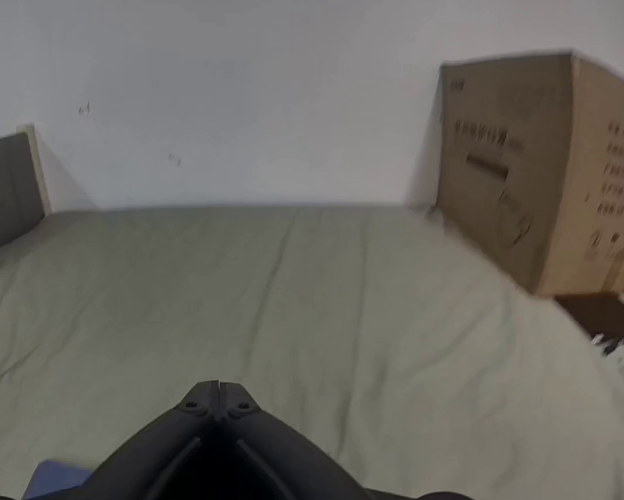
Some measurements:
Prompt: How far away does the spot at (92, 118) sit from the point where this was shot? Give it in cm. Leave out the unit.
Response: 93.8

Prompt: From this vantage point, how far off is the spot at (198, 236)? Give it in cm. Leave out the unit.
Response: 83.2

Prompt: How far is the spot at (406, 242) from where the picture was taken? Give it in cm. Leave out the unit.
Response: 85.7

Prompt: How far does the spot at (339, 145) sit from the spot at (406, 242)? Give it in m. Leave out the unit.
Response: 0.416

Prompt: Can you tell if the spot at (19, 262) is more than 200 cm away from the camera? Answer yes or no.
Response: No

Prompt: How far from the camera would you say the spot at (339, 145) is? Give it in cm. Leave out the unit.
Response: 107.5

